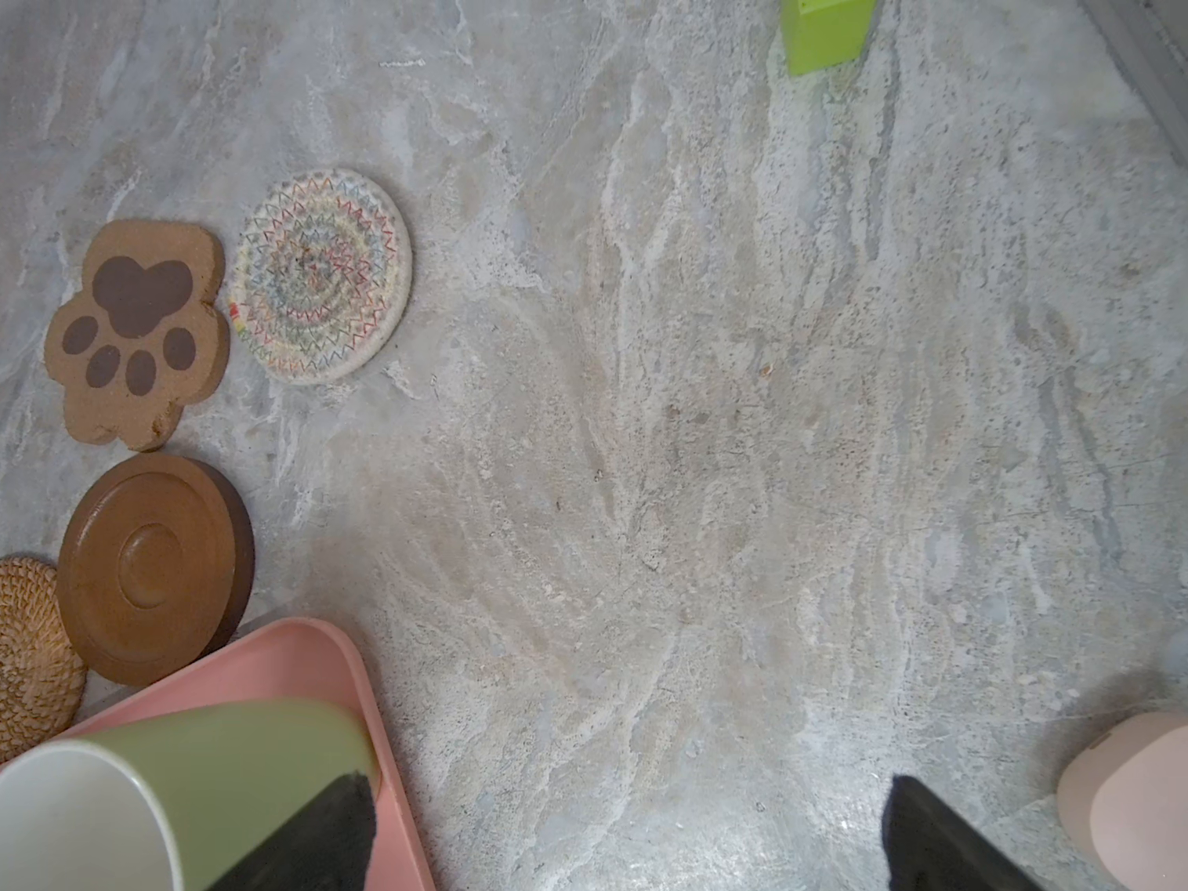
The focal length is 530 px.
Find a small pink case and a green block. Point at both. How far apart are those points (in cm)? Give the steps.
Small pink case: at (1176, 806), depth ≈ 16.9 cm
Green block: at (823, 34), depth ≈ 22.4 cm
Offset across the image ≈ 29.1 cm
Depth offset = 22.4 - 16.9 = 5.5 cm
Total distance = √(offset across the image² + depth offset²) = √(29.1² + 5.5²) = 29.6 cm
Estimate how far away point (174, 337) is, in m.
0.289
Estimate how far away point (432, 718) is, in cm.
24.5
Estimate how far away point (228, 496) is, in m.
0.273
